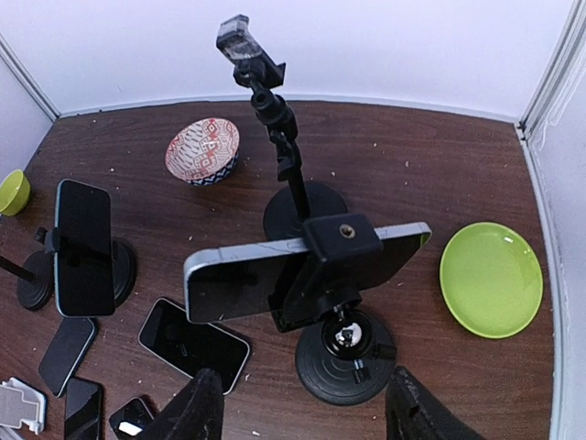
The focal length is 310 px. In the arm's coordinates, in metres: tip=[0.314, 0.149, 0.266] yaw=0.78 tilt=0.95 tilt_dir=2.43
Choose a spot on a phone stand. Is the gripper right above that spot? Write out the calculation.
Phone stand: pixel (346, 357)
Going straight down, the gripper lands at: (330, 382)
Gap right in the image: about 0.015 m
Gap up in the image: about 0.013 m
Image right, in the arm's axes = (cos(yaw), sin(yaw)) = (cos(0.78), sin(0.78)) = (0.711, 0.703)
Image up, in the arm's axes = (-sin(yaw), cos(yaw)) = (-0.703, 0.711)
Move = gap right * image right + gap up * image up = 0.015 * (0.711, 0.703) + 0.013 * (-0.703, 0.711) = (0.002, 0.020) m
Target = tip + move = (0.314, 0.149) + (0.002, 0.020) = (0.316, 0.169) m
Distance to move = sqrt(0.002^2 + 0.020^2) = 0.02010 m
Lined up (within 0.02 m)? 0.02010 >= 0.02, so no
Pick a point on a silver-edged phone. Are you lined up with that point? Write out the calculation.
Silver-edged phone: pixel (247, 275)
Going straight down, the gripper lands at: (330, 382)
Gap right in the image: about -0.026 m
Gap up in the image: about 0.049 m
Image right, in the arm's axes = (cos(yaw), sin(yaw)) = (cos(0.78), sin(0.78)) = (0.711, 0.703)
Image up, in the arm's axes = (-sin(yaw), cos(yaw)) = (-0.703, 0.711)
Move = gap right * image right + gap up * image up = -0.026 * (0.711, 0.703) + 0.049 * (-0.703, 0.711) = (-0.053, 0.017) m
Target = tip + move = (0.314, 0.149) + (-0.053, 0.017) = (0.261, 0.166) m
Distance to move = sqrt((-0.053)^2 + 0.017^2) = 0.056 m
Lined up (within 0.02 m)? 0.056 >= 0.02, so no
